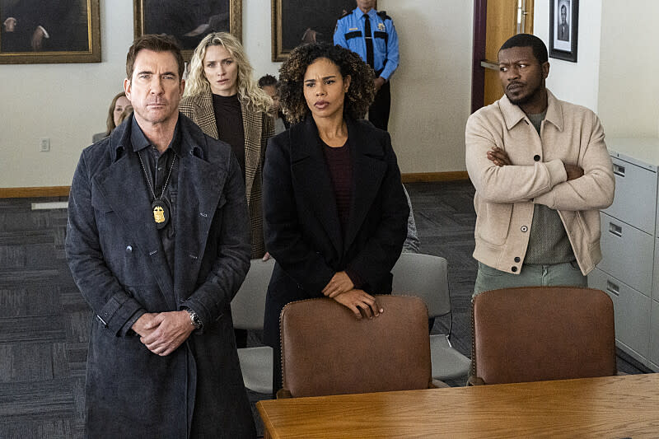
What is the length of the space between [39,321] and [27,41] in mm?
6339

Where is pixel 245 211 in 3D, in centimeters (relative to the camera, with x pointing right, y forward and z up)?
(-24, 502, 2)

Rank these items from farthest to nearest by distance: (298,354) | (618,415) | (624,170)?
(624,170) → (298,354) → (618,415)

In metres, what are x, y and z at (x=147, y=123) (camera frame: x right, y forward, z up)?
(-0.50, 4.75, 0.26)

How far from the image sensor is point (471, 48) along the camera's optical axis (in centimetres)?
1775

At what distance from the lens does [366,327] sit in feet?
17.4

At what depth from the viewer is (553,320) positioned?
551 centimetres

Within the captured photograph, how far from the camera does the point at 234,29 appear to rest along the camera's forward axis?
16469 mm

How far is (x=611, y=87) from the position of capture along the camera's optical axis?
10169 millimetres

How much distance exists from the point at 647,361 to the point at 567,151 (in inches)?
99.0

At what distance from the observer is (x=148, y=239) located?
4620mm

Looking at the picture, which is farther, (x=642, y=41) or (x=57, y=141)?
(x=57, y=141)

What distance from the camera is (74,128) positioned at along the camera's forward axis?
16330 millimetres

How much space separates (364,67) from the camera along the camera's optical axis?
619 centimetres

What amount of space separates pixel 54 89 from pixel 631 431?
40.9 feet

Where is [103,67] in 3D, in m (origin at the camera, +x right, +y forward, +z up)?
(-2.11, 16.19, 1.42)

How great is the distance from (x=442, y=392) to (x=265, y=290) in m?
2.30

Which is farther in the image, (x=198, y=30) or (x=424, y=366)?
(x=198, y=30)

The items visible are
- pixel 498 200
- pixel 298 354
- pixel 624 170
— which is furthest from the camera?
pixel 624 170

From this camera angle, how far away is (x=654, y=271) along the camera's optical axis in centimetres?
844

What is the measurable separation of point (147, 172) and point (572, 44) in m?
6.32

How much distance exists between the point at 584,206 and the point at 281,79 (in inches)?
45.9

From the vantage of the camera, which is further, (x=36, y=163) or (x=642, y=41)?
(x=36, y=163)
